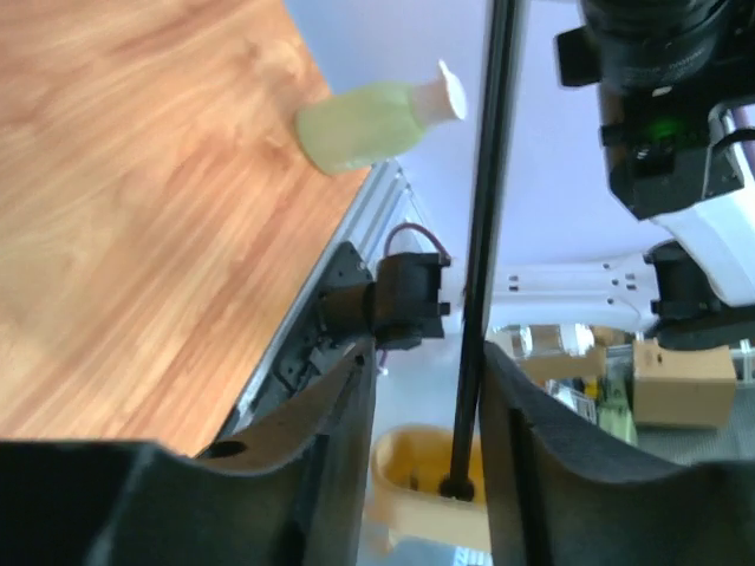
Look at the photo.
| the small cream cap seen at x=437, y=97 depth along approach from fingertips (metres) | 0.390 |
